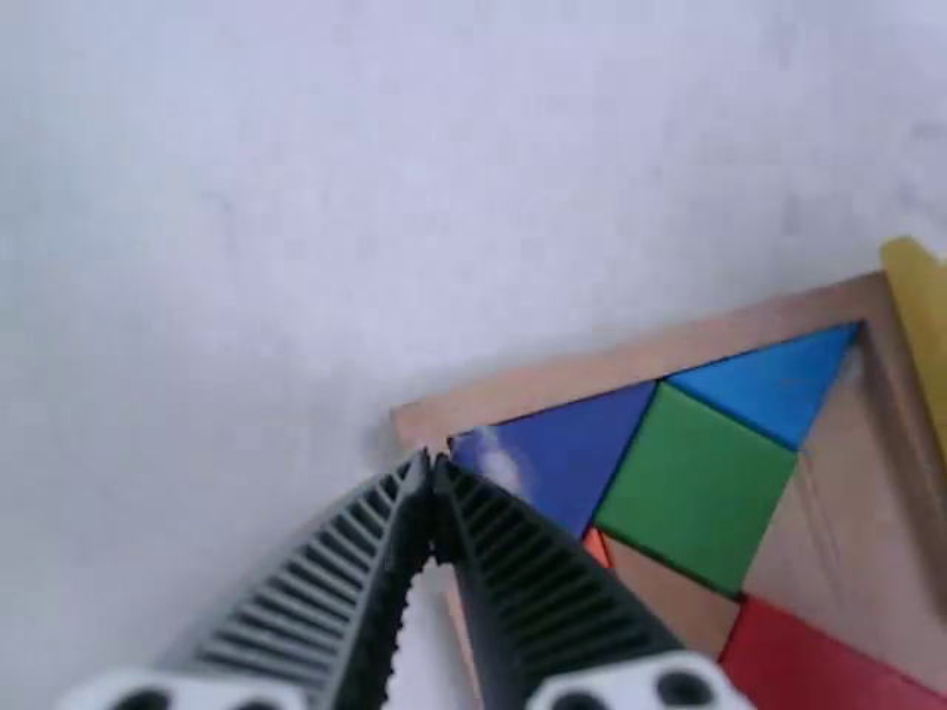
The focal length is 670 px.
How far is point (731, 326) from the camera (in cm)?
14.5
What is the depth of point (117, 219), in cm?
14.5
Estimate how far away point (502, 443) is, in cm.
13.8
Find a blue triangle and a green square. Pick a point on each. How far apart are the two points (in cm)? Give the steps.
Blue triangle: at (771, 388), depth ≈ 14.3 cm
Green square: at (696, 491), depth ≈ 14.0 cm
Offset across the image ≈ 2.7 cm
Depth offset = 14.3 - 14.0 = 0.3 cm
Straight-line distance = √(offset across the image² + depth offset²) = √(2.7² + 0.3²) = 2.7 cm
